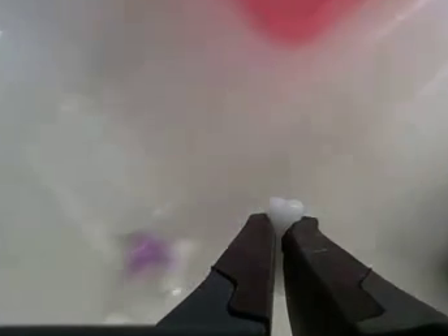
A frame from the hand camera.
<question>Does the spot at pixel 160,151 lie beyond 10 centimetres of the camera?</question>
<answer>Yep</answer>
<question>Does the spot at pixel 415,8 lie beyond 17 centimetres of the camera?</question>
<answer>Yep</answer>
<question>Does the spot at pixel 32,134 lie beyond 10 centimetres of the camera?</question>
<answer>Yep</answer>
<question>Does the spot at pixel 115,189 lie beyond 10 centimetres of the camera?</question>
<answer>Yep</answer>
